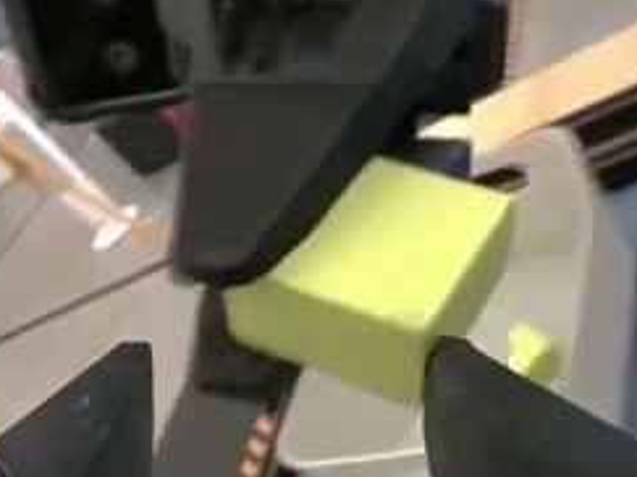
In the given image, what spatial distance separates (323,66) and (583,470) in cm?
8.8

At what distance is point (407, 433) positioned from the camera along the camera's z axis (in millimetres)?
489

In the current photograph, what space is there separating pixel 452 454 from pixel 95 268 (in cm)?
393.1

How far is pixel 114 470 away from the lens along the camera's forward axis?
73mm

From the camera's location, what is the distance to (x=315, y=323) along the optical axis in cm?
12.7

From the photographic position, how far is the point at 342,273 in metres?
0.12

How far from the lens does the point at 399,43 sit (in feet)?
0.47

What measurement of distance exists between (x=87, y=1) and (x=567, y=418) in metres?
0.15

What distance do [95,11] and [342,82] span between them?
8.1 cm

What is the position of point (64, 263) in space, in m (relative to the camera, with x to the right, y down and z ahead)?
(-1.312, 0.128, 4.259)

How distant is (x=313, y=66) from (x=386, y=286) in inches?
1.70

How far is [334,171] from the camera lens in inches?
5.19

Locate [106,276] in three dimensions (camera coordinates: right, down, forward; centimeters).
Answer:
(-95.1, 16.9, 371.1)

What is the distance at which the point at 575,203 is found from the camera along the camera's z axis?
0.47 meters

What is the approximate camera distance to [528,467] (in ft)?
0.26

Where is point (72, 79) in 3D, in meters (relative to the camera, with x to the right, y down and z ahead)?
(-0.060, -0.039, 0.201)

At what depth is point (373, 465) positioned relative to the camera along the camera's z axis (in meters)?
0.38
